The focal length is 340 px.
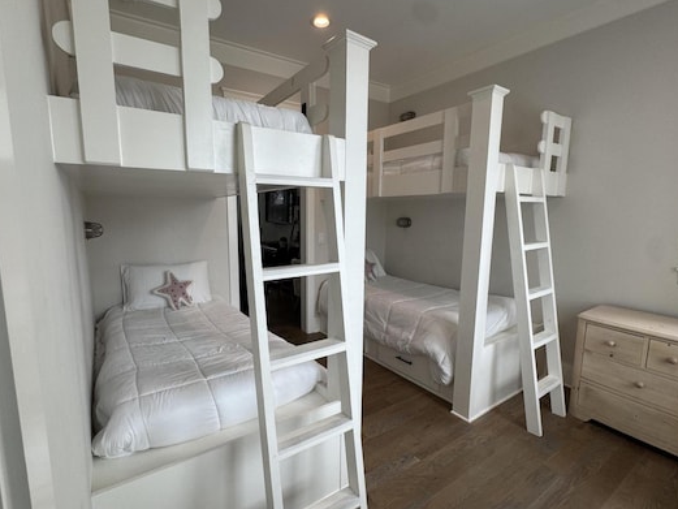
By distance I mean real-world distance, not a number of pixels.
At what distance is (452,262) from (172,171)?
3034mm

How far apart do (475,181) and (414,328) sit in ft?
3.71

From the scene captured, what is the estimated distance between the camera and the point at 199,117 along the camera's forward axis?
3.34 ft

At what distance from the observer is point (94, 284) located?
2515 millimetres

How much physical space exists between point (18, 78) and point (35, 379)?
50 centimetres

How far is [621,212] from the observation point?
2.49 meters

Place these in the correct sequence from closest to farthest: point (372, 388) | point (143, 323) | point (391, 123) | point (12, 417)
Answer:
1. point (12, 417)
2. point (143, 323)
3. point (372, 388)
4. point (391, 123)

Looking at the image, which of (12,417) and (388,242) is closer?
(12,417)

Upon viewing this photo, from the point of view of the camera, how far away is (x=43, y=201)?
69cm

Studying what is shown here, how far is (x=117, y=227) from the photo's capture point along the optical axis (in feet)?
8.48

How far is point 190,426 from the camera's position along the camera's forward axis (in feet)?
4.03

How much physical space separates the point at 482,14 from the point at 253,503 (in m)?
3.38

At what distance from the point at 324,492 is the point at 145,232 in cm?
232

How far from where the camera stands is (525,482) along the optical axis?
1.75 m

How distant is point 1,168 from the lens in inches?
15.3

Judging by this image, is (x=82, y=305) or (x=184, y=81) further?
(x=82, y=305)

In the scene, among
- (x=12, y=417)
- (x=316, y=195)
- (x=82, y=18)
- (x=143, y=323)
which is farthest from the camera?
(x=316, y=195)

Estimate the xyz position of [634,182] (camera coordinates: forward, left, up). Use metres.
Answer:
(2.42, -2.00, 0.48)

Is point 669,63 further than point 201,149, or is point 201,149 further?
point 669,63

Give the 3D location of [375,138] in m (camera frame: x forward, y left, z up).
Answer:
(3.05, -0.32, 1.03)

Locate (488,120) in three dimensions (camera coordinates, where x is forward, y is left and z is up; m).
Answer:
(2.03, -0.86, 0.78)

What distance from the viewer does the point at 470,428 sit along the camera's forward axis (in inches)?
85.1

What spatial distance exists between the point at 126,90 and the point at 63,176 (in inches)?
13.8
